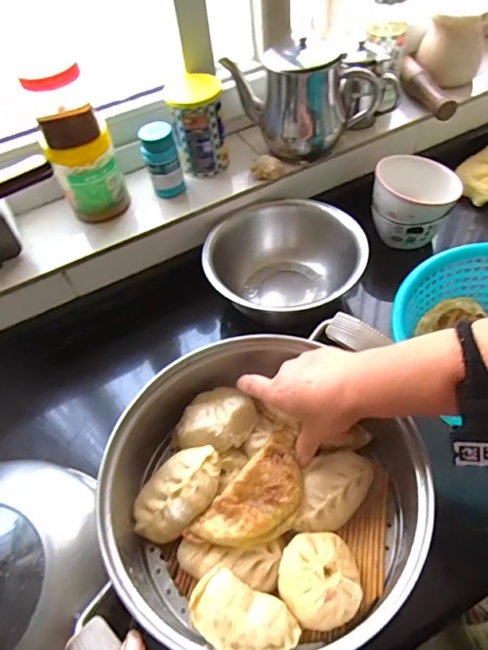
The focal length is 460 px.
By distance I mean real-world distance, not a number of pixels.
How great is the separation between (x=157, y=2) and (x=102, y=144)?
0.204m

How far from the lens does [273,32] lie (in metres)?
0.670

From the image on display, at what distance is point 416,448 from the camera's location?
1.390ft

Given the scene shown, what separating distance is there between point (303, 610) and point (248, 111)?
0.629 meters

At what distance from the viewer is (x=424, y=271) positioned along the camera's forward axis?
1.873ft

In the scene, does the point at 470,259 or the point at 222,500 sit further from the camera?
the point at 470,259

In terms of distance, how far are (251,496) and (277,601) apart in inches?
3.72

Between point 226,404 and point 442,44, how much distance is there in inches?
25.70

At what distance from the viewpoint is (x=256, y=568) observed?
0.439m

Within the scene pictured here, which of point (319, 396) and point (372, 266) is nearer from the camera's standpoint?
point (319, 396)

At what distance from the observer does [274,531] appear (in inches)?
17.64

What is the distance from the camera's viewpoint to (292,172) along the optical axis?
662 mm

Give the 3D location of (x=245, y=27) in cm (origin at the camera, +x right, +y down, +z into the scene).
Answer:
(0.3, -43.7, 67.6)

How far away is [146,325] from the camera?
82.6 cm

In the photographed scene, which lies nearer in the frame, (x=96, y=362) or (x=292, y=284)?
(x=292, y=284)

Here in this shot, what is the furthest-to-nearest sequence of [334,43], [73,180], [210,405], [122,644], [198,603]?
1. [334,43]
2. [73,180]
3. [210,405]
4. [198,603]
5. [122,644]

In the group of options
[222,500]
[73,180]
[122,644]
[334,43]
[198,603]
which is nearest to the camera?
[122,644]

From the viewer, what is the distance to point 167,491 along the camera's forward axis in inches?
18.42

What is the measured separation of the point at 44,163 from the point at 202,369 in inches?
12.61

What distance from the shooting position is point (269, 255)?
690 mm

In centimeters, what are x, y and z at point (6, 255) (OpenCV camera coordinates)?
(-30.6, -9.0, 59.3)

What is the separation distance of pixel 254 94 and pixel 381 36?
0.216 meters

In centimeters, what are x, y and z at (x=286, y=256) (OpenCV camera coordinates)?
(6.5, -10.5, 70.5)
